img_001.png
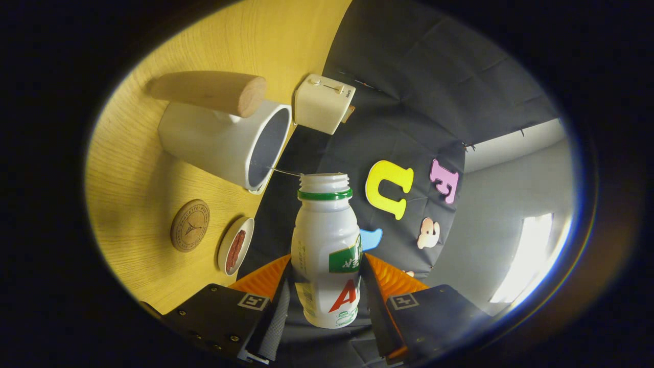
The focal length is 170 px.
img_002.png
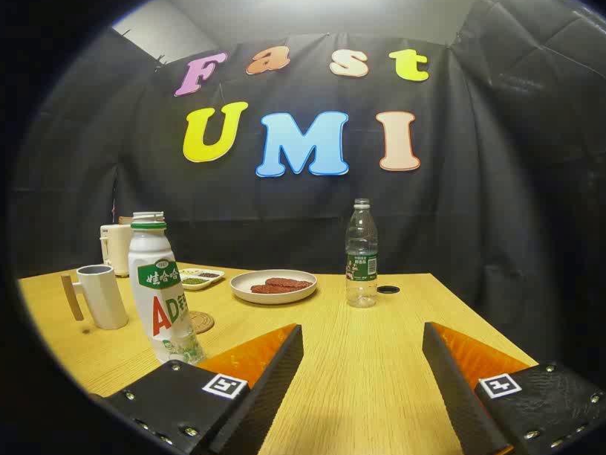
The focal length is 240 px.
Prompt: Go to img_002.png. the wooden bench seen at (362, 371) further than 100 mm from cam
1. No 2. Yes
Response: 2

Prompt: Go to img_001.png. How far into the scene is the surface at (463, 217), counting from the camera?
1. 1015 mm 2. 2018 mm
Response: 2

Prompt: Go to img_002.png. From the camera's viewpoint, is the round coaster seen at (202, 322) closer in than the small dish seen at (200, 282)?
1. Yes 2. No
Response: 1

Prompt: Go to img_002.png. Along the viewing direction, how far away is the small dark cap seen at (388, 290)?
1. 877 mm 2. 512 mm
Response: 2

